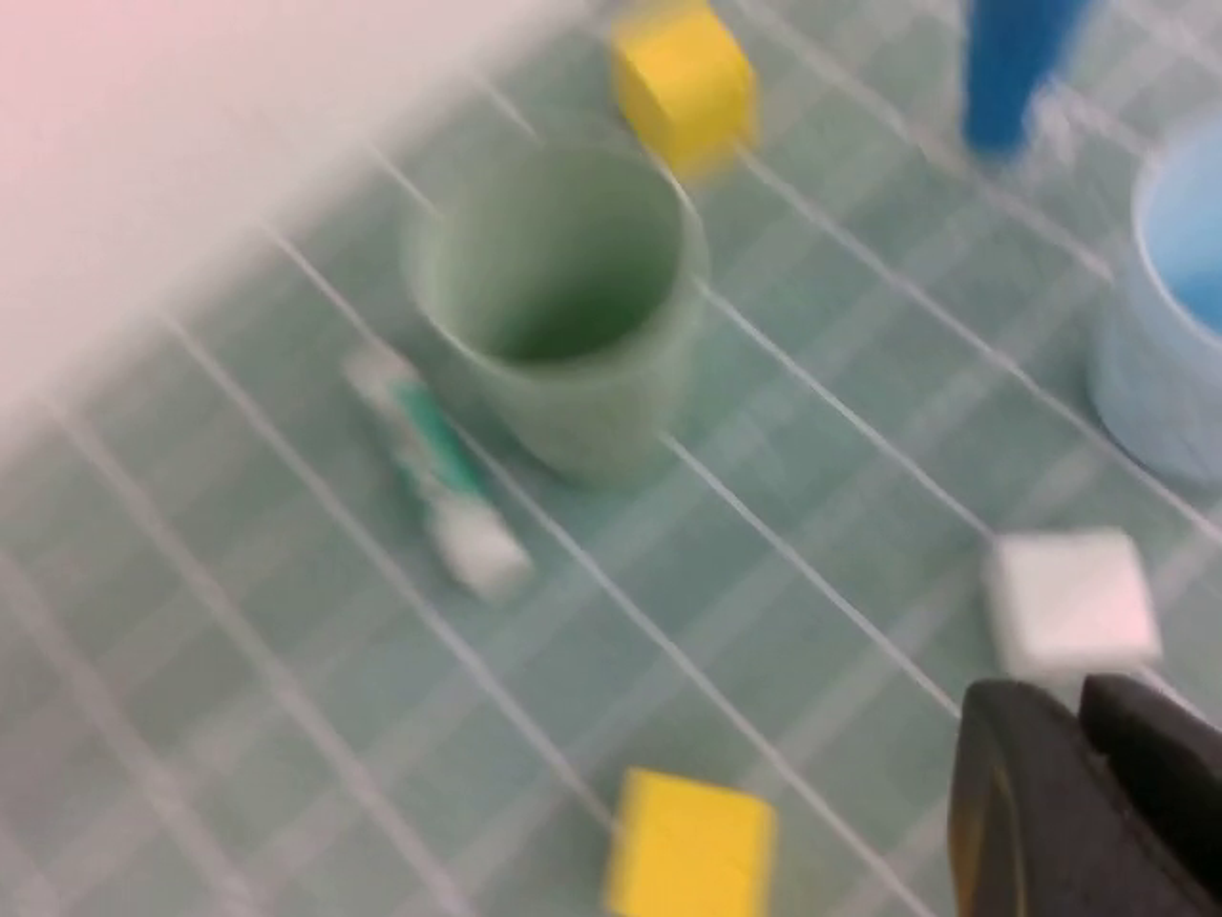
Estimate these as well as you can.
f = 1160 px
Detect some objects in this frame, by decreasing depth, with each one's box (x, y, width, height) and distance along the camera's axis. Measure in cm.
1. yellow block: [613, 2, 141, 174]; 41.8 cm
2. green cup: [409, 143, 297, 340]; 37.1 cm
3. blue object: [964, 0, 130, 159]; 36.9 cm
4. white and green marker: [346, 344, 185, 256]; 36.6 cm
5. white block: [985, 529, 176, 151]; 32.8 cm
6. light blue cup: [1090, 115, 132, 368]; 32.3 cm
7. yellow block: [605, 770, 170, 147]; 30.3 cm

